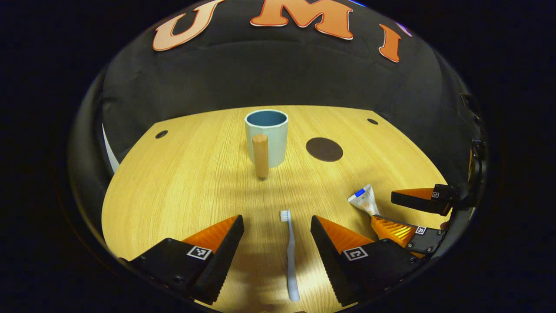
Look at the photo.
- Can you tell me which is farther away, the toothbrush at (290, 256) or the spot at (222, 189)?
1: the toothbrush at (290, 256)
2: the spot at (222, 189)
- 2
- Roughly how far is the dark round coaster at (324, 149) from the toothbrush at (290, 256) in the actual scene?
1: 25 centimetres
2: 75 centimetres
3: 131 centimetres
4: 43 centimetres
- 1
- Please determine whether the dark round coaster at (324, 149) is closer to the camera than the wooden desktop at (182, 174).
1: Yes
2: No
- 2
